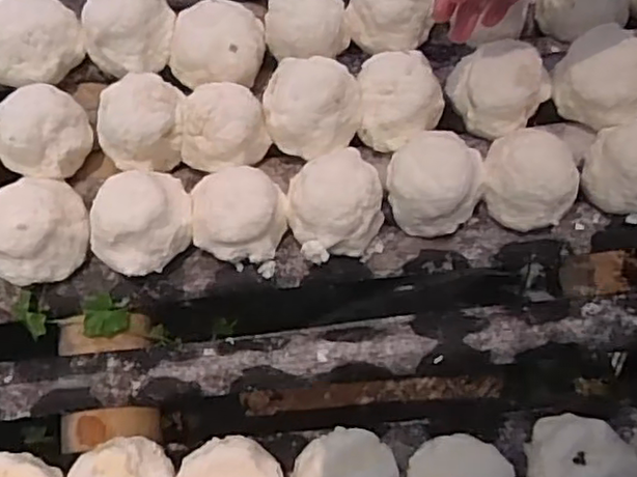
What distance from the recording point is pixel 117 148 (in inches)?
19.39

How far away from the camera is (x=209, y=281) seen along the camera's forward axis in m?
0.504

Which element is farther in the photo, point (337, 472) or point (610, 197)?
point (610, 197)

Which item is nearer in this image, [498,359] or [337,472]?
[337,472]

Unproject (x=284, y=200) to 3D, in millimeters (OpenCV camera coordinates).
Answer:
(-25, -28, 507)

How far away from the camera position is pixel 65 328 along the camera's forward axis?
0.508 m

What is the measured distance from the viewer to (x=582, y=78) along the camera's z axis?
49.2 centimetres

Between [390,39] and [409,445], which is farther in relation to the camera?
[390,39]

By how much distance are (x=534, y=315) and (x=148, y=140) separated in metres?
0.305

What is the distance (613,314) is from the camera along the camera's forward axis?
1.588 feet

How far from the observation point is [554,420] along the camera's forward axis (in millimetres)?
451

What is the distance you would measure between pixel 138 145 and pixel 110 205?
0.161 feet

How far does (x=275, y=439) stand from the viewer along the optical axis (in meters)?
0.482

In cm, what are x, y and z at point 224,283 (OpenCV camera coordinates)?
(-7.0, 3.4, 50.7)

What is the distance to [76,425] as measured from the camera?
489 mm

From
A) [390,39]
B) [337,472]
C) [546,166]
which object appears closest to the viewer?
[337,472]

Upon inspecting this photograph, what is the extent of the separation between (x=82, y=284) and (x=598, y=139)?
39.8 centimetres

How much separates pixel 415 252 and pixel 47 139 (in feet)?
0.923

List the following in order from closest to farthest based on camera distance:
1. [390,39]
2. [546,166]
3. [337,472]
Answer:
[337,472], [546,166], [390,39]

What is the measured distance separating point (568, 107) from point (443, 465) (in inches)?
10.97

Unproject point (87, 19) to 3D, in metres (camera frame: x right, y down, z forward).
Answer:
(-0.174, -0.166, 0.511)

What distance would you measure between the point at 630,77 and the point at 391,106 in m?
0.168

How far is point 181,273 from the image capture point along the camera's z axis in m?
0.508
